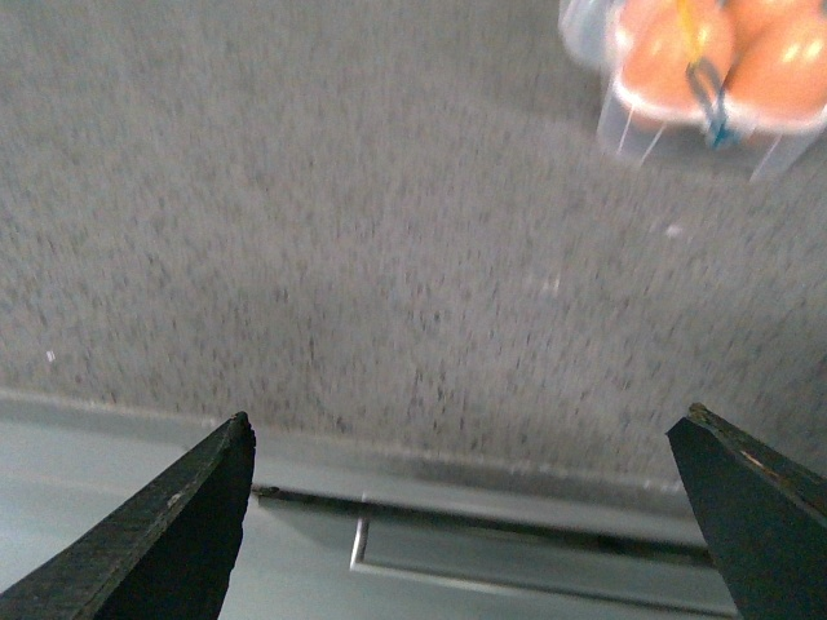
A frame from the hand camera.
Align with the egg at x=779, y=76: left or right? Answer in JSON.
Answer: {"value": "right"}
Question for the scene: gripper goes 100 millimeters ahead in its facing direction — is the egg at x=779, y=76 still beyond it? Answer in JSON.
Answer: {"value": true}
